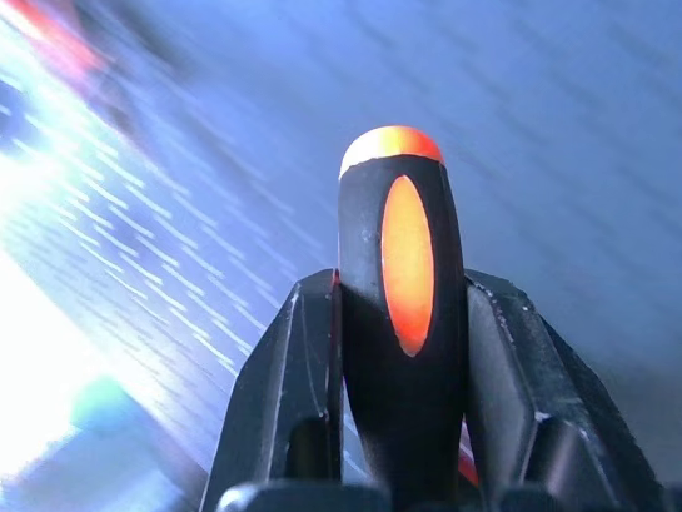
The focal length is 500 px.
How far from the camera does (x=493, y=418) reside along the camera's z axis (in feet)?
0.234

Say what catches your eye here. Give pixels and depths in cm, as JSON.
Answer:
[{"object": "screwdriver", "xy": [397, 278], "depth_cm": 8.3}]

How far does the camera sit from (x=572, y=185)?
0.202 m

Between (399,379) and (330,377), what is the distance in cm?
2.0

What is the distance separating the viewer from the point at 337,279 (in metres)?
0.090

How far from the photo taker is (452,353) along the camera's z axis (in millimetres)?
83

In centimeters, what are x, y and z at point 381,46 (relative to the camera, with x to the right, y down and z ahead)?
(1.9, -9.9, 23.0)

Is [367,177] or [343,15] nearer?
[367,177]

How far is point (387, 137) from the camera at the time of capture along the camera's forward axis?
0.296 feet

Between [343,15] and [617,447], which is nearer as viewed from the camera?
[617,447]

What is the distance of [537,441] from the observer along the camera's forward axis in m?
0.062

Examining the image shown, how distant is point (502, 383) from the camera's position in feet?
0.227

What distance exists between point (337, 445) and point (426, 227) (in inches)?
1.50

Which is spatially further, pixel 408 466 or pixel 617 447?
pixel 408 466

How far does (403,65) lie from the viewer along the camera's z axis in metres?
0.228

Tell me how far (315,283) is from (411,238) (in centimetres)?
1.8

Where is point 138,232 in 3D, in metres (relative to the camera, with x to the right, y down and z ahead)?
(-0.133, -0.016, 0.325)

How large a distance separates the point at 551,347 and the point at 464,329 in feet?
0.057
